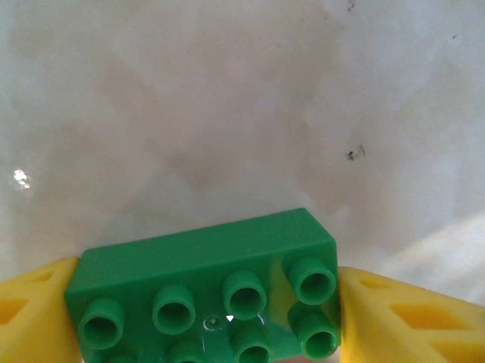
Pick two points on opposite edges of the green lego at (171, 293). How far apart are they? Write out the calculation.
Real span ≈ 6.2 cm
Opposite edges: (66, 302), (337, 281)
Span in pixels = sqrt((337 - 66)^2 + (302 - 281)^2) = 272 px
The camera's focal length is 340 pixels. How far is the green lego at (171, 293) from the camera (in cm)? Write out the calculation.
Depth = focal length * real span / span in pixels = 340 * 6.2 / 272 = 7.8 cm
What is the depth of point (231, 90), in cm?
8.7
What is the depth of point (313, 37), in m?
0.086
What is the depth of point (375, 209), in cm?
10.0
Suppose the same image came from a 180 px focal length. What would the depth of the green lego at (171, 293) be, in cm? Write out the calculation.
Depth = focal length * real span / span in pixels = 180 * 6.2 / 272 = 4.1 cm
